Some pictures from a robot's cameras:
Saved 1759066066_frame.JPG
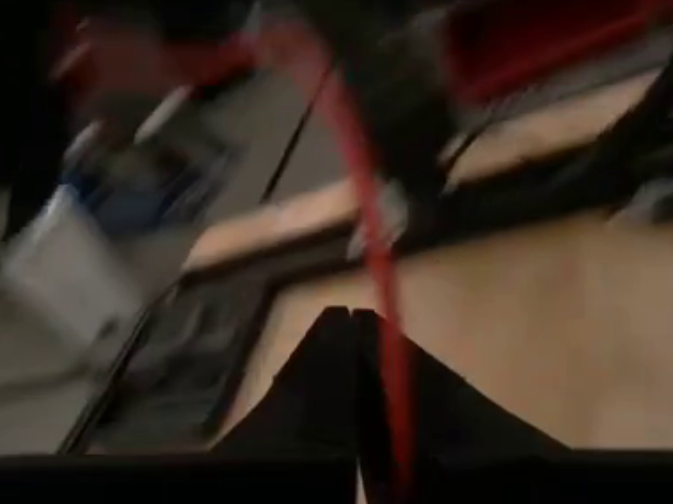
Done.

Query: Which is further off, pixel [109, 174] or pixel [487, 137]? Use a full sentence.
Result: Seen from the camera, of pixel [109, 174] and pixel [487, 137] the further one is pixel [109, 174].
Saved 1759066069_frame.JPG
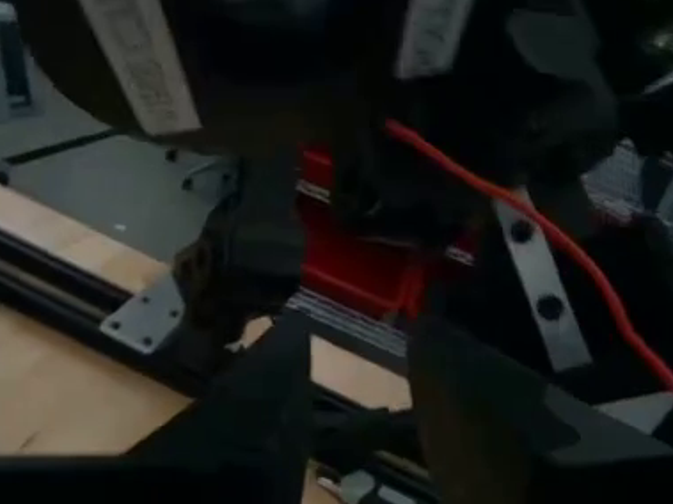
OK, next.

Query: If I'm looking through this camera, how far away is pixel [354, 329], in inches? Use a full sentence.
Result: The z-distance from the camera to pixel [354, 329] is 68.0 inches.
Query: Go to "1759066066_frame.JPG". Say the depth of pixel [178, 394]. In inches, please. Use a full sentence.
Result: The z-distance from the camera to pixel [178, 394] is 21.1 inches.
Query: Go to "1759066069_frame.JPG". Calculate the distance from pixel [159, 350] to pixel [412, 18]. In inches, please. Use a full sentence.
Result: The distance separating pixel [159, 350] and pixel [412, 18] is roughly 17.5 inches.
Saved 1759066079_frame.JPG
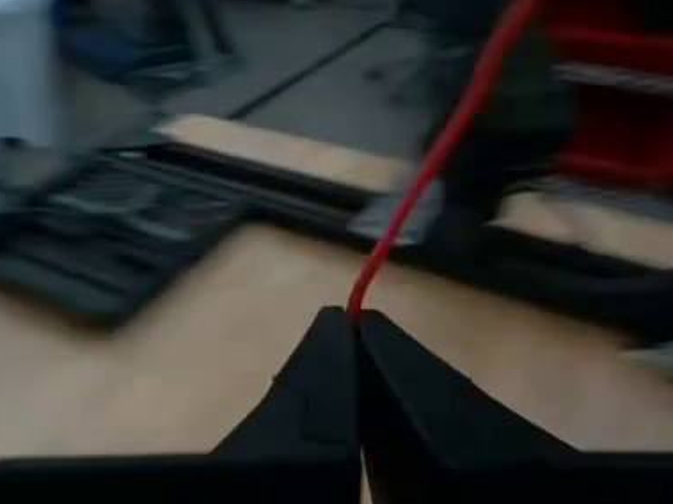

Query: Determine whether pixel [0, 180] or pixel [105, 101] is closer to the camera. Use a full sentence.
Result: In the depth comparison of pixel [0, 180] and pixel [105, 101], the closer one is pixel [0, 180].
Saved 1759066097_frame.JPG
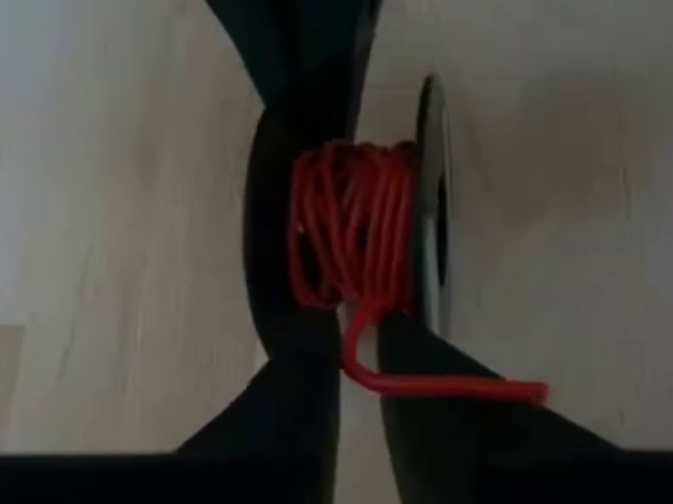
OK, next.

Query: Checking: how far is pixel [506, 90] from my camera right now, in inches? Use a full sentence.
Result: The distance between the lens and pixel [506, 90] is 6.9 inches.
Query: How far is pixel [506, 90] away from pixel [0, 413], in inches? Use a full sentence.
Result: A straight line from pixel [506, 90] to pixel [0, 413] would be 7.6 inches long.
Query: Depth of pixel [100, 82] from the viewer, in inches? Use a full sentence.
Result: The distance between the camera and pixel [100, 82] comes out to 8.6 inches.
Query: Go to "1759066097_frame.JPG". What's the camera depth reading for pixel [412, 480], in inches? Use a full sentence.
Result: The image puts pixel [412, 480] at a depth of 3.3 inches.
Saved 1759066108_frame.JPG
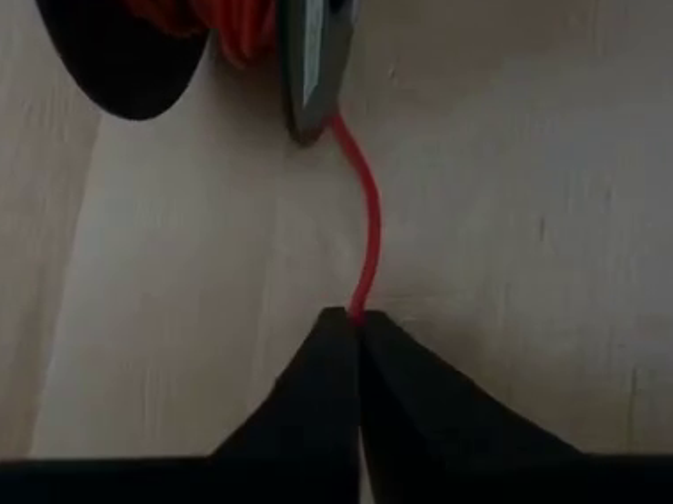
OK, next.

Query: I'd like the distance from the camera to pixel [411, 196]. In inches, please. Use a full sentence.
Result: From the lens, pixel [411, 196] is about 4.2 inches away.
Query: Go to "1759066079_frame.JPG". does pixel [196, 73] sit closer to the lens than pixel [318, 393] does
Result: no
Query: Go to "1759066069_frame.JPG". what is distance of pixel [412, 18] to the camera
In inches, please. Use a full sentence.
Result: Relative to the camera, pixel [412, 18] sits at a depth of 3.2 inches.
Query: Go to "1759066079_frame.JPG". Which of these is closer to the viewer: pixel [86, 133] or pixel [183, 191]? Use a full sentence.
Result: For pixel [86, 133] versus pixel [183, 191], closer to the camera is pixel [183, 191].
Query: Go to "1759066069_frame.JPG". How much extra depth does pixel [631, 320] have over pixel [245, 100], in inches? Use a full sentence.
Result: Relative to the camera, pixel [631, 320] is deeper than pixel [245, 100] by 2.3 inches.
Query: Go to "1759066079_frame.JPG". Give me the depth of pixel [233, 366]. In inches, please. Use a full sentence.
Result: The camera is separated from pixel [233, 366] by 14.8 inches.
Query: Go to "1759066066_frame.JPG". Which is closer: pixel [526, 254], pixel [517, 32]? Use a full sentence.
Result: Weighing pixel [526, 254] against pixel [517, 32] for camera distance, the nearer is pixel [526, 254].
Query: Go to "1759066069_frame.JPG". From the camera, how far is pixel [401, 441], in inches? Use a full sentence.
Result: Measured from the camera, pixel [401, 441] is 18.4 inches away.
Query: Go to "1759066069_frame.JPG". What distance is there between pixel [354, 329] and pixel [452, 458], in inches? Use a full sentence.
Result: The direct distance between pixel [354, 329] and pixel [452, 458] works out to 65.2 inches.
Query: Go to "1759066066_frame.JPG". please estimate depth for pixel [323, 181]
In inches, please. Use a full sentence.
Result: Looking through the camera, pixel [323, 181] is about 102.7 inches away.
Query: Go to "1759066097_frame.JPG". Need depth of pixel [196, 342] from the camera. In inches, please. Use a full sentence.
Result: The camera is separated from pixel [196, 342] by 7.0 inches.
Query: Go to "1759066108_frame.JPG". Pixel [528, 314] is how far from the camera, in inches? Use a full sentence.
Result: The range from the camera to pixel [528, 314] is 4.0 inches.
